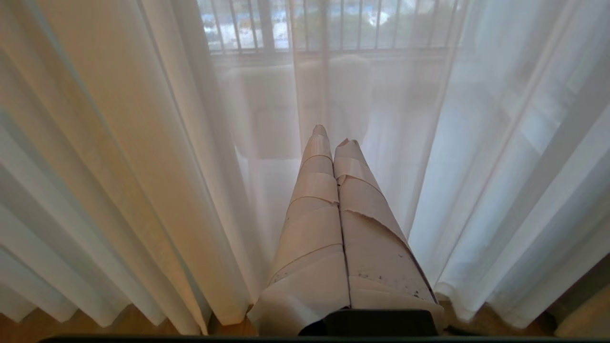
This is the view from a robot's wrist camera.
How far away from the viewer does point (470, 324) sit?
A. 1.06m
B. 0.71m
A.
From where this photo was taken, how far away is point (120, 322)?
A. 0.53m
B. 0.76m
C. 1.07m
C.
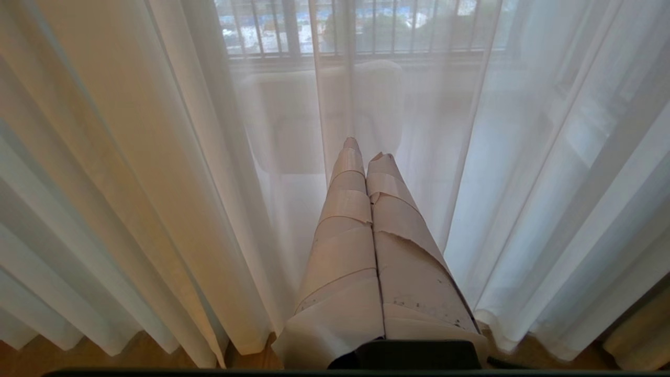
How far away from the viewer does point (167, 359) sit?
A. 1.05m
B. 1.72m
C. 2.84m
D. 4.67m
A.
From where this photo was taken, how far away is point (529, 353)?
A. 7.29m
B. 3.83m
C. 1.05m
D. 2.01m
C.
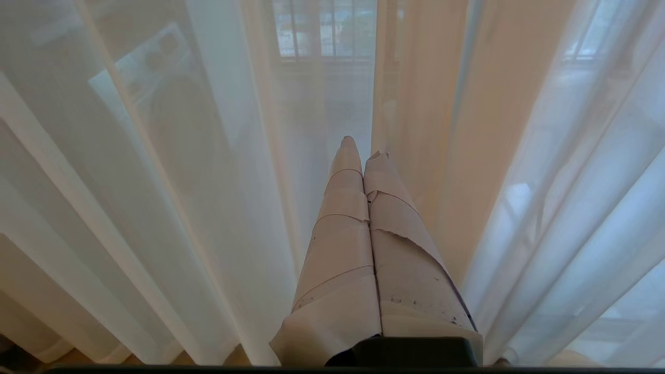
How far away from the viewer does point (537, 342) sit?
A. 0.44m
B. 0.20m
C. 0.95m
C.
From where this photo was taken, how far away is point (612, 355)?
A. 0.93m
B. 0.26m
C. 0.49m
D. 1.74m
A.
